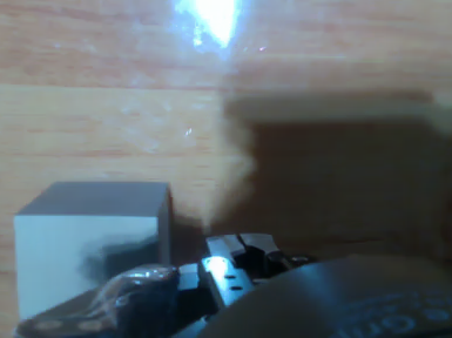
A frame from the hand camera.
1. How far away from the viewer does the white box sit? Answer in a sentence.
Its depth is about 7.9 in.
